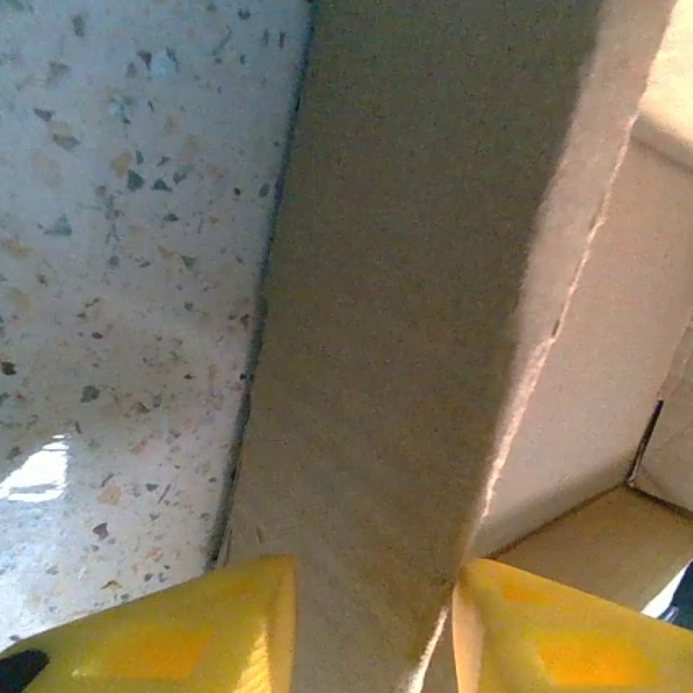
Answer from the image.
What left-right and up-down translation of the end effector aligns it with the box seen at (509, 270), leaving depth alone?
Answer:
right 1.5 cm and up 4.8 cm
